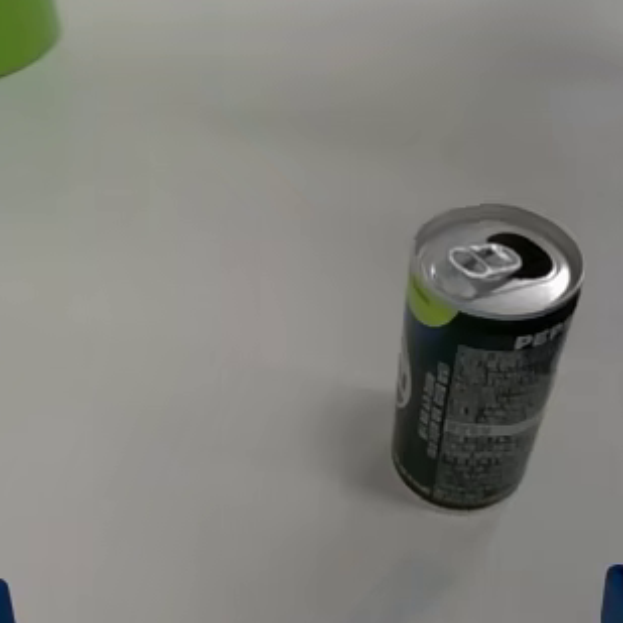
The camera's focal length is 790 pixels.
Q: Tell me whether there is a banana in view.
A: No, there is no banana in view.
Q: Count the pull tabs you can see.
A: One pull tab.
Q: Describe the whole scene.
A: A dark drink can with a silver top and a lime green patch stands on a plain pale grey surface. Part of a bright green object shows in the top left corner, and small dark blue tips, probably the gripper's, show at the two bottom corners.
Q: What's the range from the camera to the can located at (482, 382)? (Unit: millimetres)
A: approximately 242 mm
